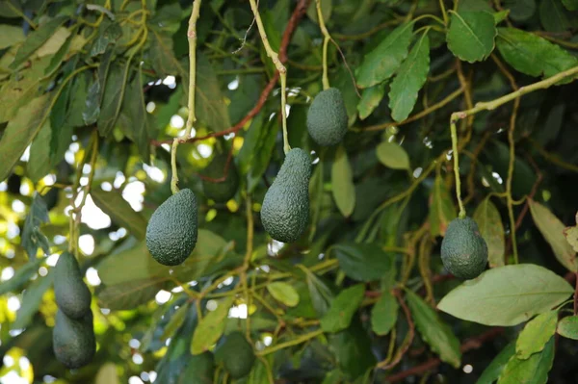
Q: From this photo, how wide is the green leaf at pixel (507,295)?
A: About 7 centimeters.
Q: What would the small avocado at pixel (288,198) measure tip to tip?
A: About 10 centimeters.
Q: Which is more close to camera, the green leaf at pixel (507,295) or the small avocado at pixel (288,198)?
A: The small avocado.
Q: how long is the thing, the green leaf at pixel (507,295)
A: About 17 centimeters.
